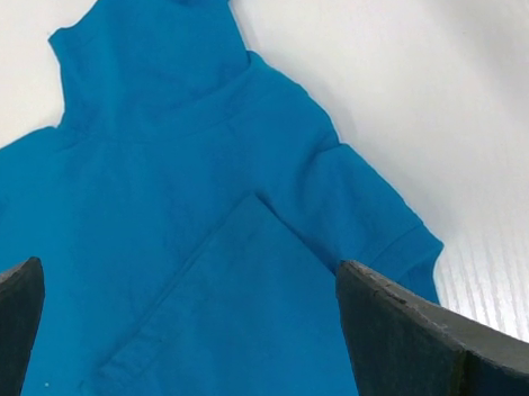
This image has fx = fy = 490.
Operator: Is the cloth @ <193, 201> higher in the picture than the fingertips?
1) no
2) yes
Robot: 2
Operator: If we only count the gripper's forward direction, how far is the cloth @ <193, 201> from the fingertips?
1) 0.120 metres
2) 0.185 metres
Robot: 1
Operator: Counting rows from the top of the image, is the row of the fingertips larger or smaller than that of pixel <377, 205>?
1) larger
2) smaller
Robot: 1
